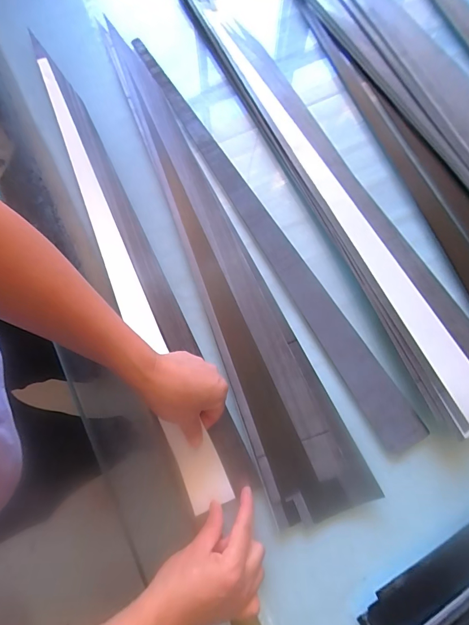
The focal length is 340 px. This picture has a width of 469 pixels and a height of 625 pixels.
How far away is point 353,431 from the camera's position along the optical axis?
0.428 meters

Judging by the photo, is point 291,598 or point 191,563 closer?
point 191,563

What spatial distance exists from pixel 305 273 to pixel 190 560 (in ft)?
1.160

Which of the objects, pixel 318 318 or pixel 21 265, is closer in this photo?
pixel 21 265

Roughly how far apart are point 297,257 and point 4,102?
54.6 cm

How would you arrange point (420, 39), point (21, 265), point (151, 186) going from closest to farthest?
1. point (21, 265)
2. point (151, 186)
3. point (420, 39)

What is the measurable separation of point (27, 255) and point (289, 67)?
0.617 metres

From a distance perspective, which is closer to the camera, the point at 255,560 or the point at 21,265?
the point at 21,265

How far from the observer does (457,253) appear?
0.503 metres

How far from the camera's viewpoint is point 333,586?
0.380 metres

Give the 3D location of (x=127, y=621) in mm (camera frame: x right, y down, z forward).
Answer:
(-91, 262, 285)

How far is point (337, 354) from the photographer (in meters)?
0.446

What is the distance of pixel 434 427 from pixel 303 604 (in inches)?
9.96

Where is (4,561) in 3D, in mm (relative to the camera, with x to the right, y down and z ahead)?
(-701, 762, 1027)

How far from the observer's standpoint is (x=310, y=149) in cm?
49.7

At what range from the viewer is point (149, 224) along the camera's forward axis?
19.18 inches

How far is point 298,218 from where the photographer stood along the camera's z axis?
1.622 feet

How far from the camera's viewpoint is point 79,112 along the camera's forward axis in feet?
1.739

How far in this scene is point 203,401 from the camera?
345 mm

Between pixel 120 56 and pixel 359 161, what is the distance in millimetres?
447

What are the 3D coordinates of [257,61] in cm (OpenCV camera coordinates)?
(3.9, -42.3, 56.7)

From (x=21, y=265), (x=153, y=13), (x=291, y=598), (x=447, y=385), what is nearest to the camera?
(x=21, y=265)

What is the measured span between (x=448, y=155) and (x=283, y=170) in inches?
10.78
